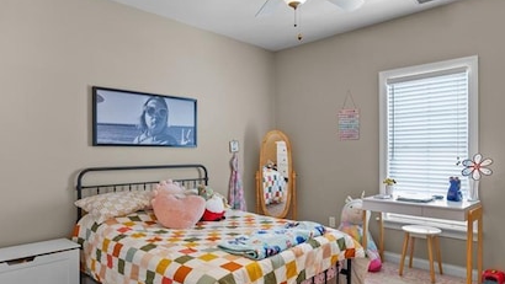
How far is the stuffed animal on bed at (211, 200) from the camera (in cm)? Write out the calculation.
Endpoints: (205, 185), (205, 221)
Physical span ≈ 34.5 cm
Apparent span = 221 - 185 = 36 px
Focal length ≈ 360 px
Distance = focal length · physical span / apparent span = 360 · 34.5 / 36 = 345.0 cm
